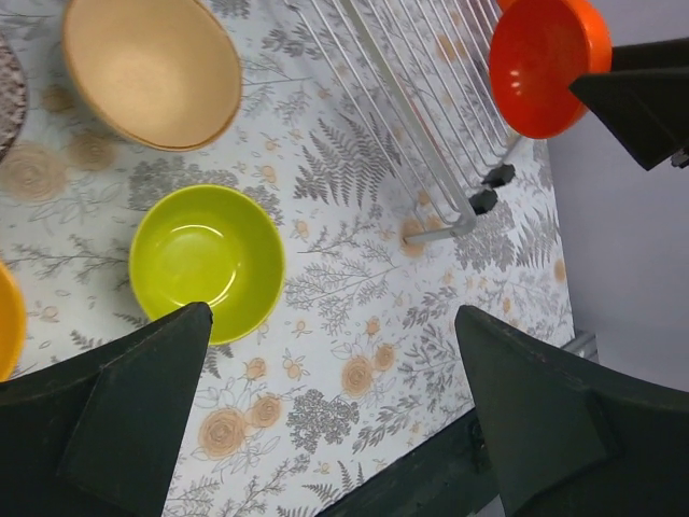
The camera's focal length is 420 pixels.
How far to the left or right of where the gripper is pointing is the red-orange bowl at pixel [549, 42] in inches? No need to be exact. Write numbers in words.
right six inches
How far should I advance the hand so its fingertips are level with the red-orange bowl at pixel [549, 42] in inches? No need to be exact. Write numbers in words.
ten inches
